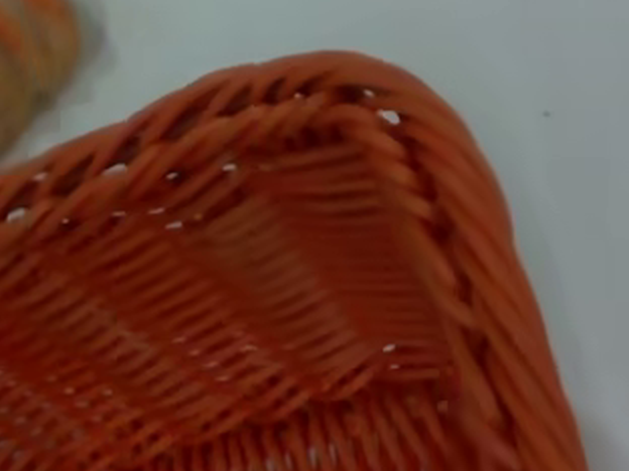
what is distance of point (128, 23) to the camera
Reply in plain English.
The depth of point (128, 23) is 40.3 centimeters.
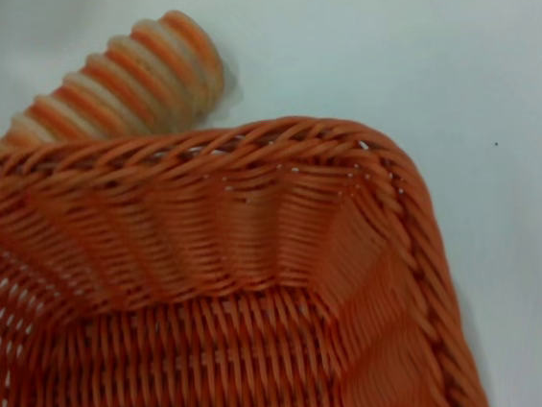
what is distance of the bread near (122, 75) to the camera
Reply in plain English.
The depth of the bread near (122, 75) is 29.7 centimeters.
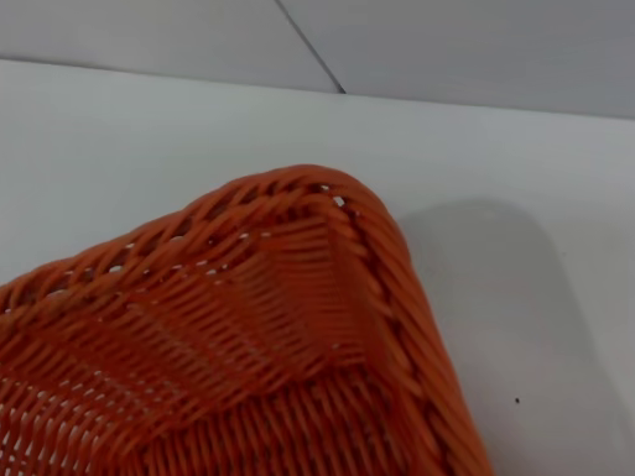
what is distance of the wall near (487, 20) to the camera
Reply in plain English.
The depth of the wall near (487, 20) is 29.0 centimeters.
